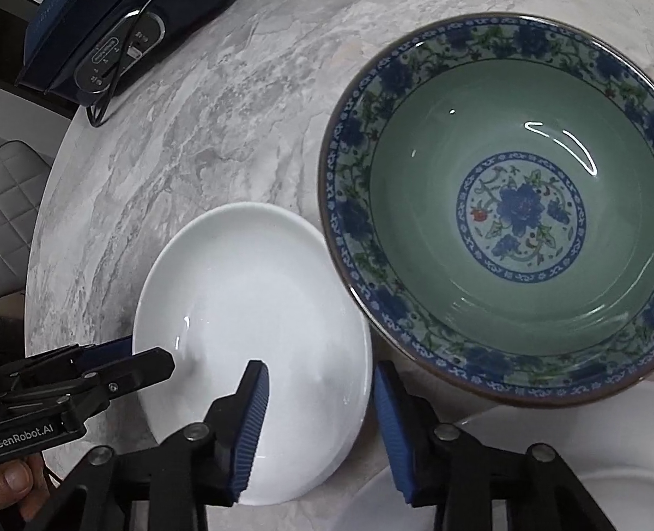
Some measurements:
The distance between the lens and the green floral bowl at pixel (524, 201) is 12.3 cm.
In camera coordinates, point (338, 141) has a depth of 11.9 cm.
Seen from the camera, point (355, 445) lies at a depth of 14.2 cm.
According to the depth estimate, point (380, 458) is 13.5 cm from the camera.
